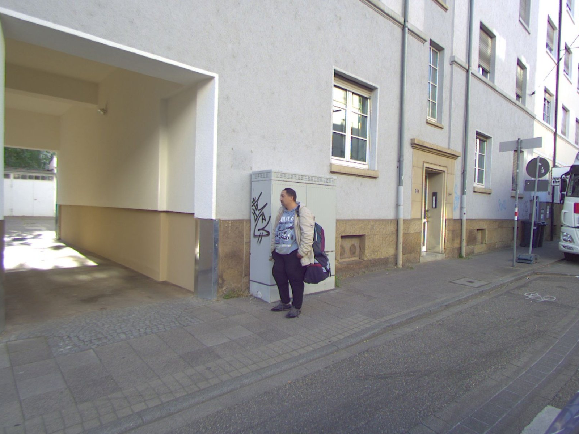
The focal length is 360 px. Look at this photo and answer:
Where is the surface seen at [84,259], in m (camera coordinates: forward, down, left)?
(8.37, 0.92, 4.68)

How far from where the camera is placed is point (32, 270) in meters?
6.87

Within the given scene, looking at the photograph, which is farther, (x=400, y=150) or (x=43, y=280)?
(x=400, y=150)

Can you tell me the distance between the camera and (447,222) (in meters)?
9.95

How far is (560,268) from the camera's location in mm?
9051

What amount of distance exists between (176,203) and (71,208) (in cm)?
762

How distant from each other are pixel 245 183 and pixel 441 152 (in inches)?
252

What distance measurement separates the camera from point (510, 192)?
13404 mm

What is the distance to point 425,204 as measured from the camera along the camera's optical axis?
10.2 m

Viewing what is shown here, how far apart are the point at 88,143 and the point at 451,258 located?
34.0 feet

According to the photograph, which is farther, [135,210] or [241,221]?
[135,210]

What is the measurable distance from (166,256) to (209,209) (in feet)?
5.93

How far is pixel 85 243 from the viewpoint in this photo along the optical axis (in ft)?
34.0

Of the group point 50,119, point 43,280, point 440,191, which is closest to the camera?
point 43,280

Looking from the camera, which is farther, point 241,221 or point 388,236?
point 388,236

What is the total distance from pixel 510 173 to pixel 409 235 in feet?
24.5

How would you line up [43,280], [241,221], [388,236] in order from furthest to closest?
[388,236] → [43,280] → [241,221]

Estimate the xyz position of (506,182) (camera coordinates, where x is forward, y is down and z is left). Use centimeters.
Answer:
(1292, -123, -796)

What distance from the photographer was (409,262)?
28.2 feet

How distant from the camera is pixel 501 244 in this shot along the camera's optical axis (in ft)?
42.5

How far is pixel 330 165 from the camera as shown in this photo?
6.68 m

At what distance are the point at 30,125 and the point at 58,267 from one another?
7433mm

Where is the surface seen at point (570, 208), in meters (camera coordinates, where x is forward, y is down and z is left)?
(10.49, -0.25, -8.44)
